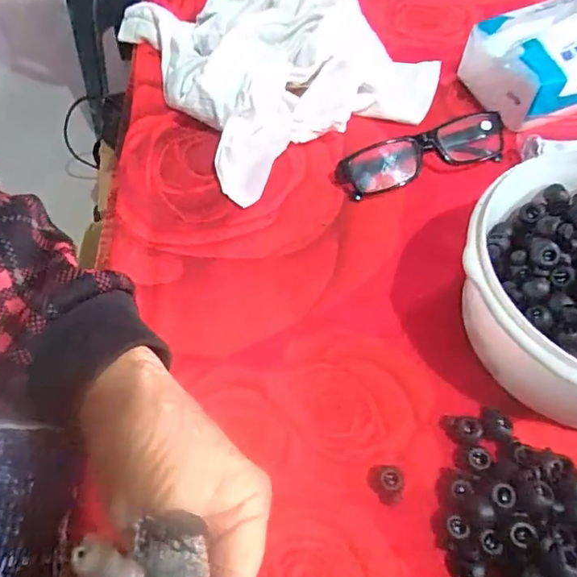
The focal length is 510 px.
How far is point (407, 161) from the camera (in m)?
0.382
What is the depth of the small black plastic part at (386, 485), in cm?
27.2
